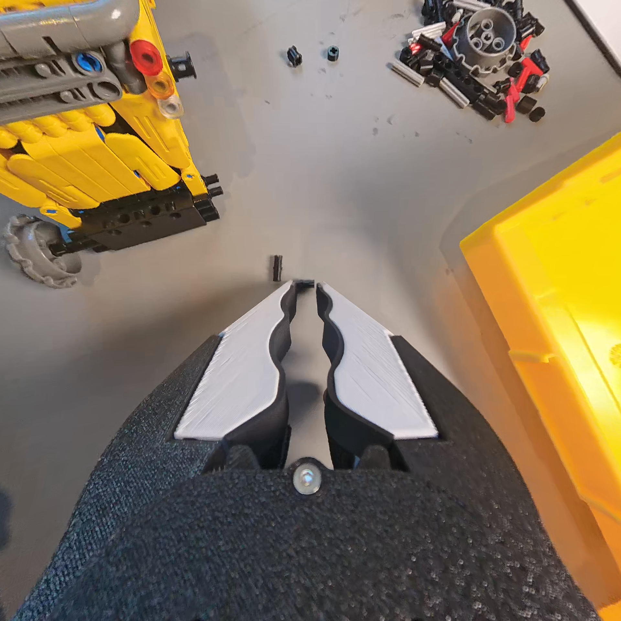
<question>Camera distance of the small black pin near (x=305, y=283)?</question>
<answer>16.0 centimetres.</answer>
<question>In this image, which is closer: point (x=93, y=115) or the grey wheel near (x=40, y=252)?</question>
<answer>Point (x=93, y=115).</answer>
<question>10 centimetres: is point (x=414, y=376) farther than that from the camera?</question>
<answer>Nope.</answer>
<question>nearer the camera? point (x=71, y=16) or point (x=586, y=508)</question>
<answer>Point (x=71, y=16).</answer>
